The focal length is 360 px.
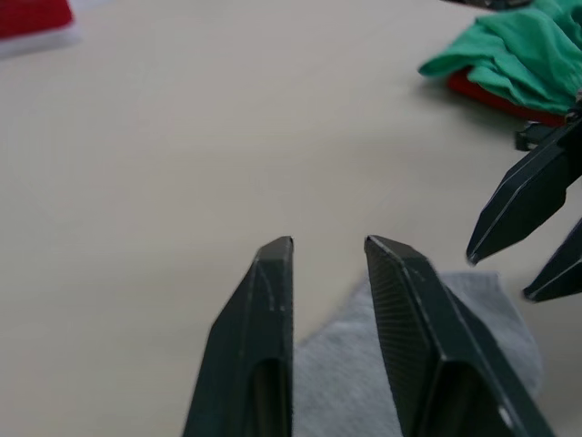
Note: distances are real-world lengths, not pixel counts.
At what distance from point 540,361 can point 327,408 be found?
4.29 inches

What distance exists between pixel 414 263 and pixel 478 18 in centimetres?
41.6

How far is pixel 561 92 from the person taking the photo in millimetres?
320

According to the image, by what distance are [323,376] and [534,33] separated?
0.37 m

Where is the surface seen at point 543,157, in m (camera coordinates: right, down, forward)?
(0.111, -0.026, 0.155)

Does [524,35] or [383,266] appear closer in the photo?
[383,266]

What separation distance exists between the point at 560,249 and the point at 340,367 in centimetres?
10.7

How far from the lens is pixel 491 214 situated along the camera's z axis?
15.0cm

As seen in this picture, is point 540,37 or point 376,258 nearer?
point 376,258

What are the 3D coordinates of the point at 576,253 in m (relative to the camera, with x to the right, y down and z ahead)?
(0.102, 0.013, 0.126)

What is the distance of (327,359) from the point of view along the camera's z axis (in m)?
0.18

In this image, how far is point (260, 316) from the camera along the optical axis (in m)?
0.06

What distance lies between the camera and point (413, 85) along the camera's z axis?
0.39 metres

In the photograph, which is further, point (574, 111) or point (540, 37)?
point (540, 37)

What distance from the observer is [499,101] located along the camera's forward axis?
349mm

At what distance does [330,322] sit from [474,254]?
82 millimetres

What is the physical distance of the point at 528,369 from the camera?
172 millimetres

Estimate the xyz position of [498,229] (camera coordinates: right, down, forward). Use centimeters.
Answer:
(8.6, 0.5, 14.7)

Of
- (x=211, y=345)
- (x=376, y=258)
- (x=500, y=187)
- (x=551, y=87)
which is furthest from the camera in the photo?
(x=551, y=87)

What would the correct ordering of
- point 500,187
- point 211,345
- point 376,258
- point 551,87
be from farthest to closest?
point 551,87 > point 500,187 > point 376,258 > point 211,345

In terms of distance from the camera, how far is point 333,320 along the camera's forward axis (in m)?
0.19

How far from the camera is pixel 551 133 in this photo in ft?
0.55
